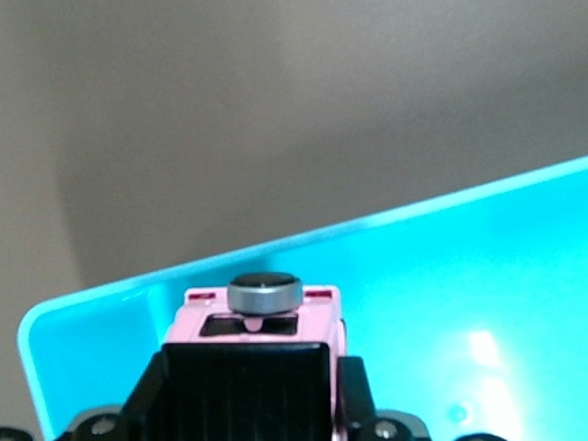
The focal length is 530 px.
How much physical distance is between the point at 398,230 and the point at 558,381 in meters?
0.114

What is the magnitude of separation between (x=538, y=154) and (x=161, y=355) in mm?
216

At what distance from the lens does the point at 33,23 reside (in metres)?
0.291

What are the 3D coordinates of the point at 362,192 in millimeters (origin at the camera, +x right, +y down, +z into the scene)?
(37, -15, 281)

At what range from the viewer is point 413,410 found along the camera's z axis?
283 millimetres

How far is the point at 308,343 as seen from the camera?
0.441 ft

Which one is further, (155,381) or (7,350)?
(7,350)

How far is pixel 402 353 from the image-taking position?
0.925ft

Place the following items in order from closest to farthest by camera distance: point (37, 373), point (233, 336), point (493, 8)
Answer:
point (233, 336), point (37, 373), point (493, 8)

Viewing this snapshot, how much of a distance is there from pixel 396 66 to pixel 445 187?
6.9 centimetres

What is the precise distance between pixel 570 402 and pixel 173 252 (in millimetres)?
224

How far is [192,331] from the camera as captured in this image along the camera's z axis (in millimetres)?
145

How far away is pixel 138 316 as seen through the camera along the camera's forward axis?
27.8cm

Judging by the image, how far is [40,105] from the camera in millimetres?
293

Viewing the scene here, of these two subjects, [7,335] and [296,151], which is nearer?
[296,151]

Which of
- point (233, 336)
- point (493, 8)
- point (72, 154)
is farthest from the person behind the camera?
point (72, 154)

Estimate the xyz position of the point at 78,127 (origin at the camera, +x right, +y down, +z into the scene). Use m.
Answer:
(-0.121, -0.052, 0.292)

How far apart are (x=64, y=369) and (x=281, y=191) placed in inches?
5.29

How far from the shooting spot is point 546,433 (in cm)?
27.8

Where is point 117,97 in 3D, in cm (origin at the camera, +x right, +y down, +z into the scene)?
(-9.8, -6.9, 28.9)

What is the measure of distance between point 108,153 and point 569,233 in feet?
0.823

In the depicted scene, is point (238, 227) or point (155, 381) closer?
point (155, 381)

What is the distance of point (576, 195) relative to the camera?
27.0 cm
